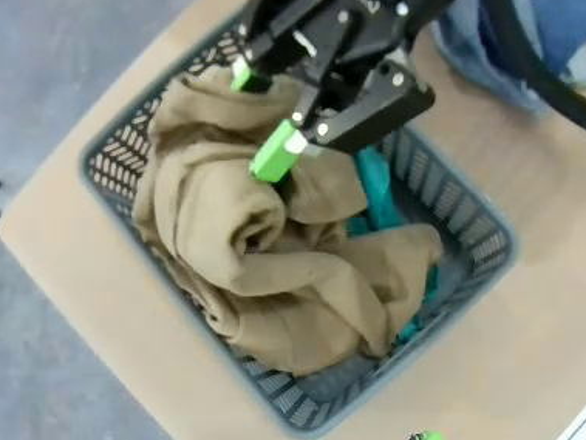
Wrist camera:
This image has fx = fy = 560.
Compute the depth of the point at <442, 315> in camera coordinates. No need to be exact.
~424 millimetres.

Is the point at <61, 164> nearer the camera than the point at <3, 423>, or is it the reverse?
The point at <61, 164>.

Distance of the point at <442, 315> relative to the point at <357, 362>? No need to be exact.
~113 millimetres.

How much distance separates the camera from the point at <160, 56>? No need to be exact.
~604 millimetres.

